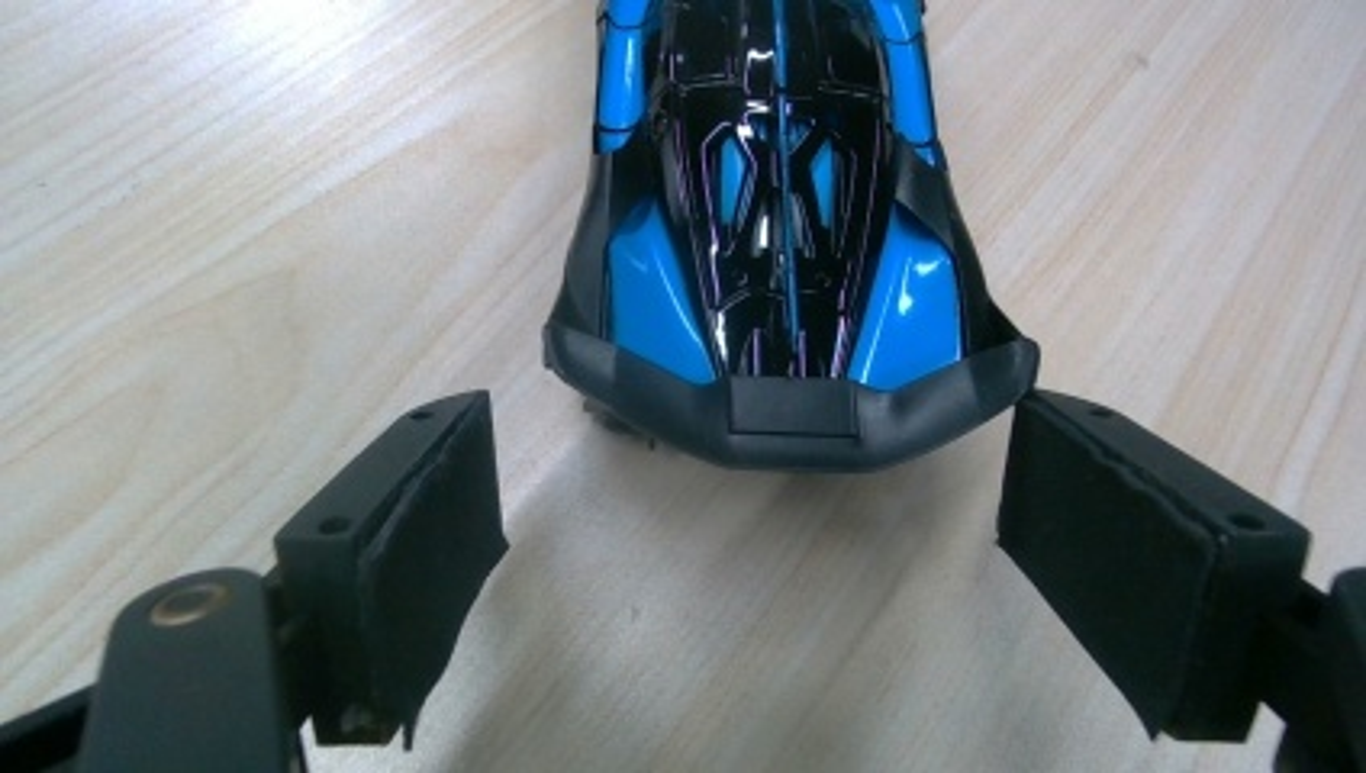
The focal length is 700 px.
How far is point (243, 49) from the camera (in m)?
0.157
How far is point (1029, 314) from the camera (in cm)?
13.9
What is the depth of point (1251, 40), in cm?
17.4
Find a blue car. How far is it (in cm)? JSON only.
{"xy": [781, 326], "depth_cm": 10.4}
